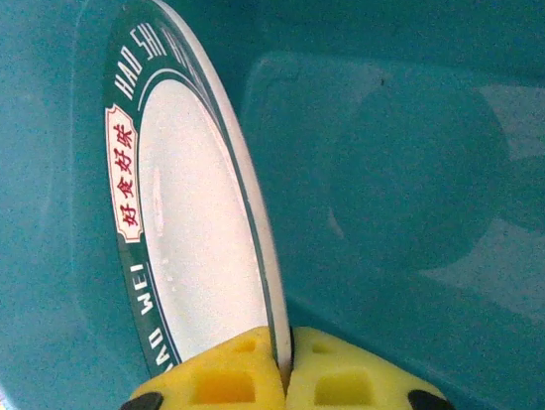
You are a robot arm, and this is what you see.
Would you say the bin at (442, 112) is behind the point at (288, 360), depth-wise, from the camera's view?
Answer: Yes
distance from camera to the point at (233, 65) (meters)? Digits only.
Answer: 0.285
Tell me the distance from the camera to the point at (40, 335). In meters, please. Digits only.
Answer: 0.230
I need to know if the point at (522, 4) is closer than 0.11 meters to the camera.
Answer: No
